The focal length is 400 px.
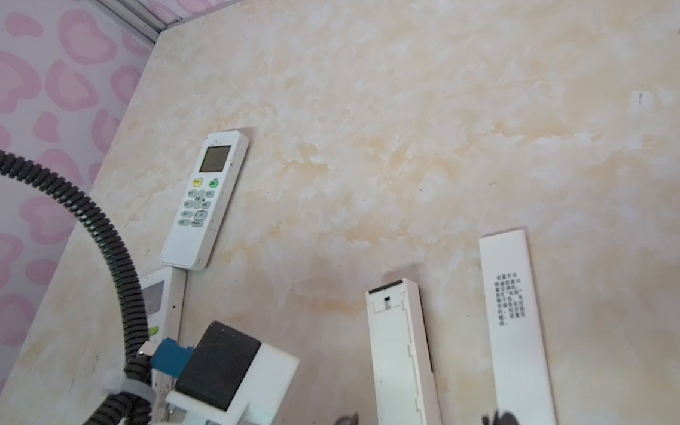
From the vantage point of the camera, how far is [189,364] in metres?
0.196

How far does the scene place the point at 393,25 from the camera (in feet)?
1.200

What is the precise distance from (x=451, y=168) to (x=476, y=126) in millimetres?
34

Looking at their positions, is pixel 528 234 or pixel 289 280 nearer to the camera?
pixel 528 234

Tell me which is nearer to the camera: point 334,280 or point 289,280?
point 334,280

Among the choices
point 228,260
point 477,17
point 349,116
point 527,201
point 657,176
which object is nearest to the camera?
point 657,176

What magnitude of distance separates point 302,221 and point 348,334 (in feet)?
0.341

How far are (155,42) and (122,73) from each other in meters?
0.072

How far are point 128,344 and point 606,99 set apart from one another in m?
0.290

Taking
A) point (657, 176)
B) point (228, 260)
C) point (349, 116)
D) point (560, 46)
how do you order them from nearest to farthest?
point (657, 176) < point (560, 46) < point (349, 116) < point (228, 260)

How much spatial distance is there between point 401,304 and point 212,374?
104 mm

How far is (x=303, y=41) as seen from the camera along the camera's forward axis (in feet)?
1.454

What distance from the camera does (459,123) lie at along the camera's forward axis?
284mm

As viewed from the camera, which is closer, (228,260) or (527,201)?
(527,201)

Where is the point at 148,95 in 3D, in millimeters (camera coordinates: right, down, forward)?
(-254, -151, 621)

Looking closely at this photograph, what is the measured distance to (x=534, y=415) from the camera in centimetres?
19.0

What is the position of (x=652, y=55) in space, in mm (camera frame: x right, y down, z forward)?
(191, -90, 213)

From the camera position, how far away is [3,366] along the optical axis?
0.616 m

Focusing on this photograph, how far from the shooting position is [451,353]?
23.1 centimetres

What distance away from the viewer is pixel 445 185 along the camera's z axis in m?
0.273

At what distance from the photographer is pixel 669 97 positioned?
0.653 ft

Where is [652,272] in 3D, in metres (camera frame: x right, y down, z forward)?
(0.159, 0.029, 0.178)

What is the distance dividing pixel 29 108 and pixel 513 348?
0.689m
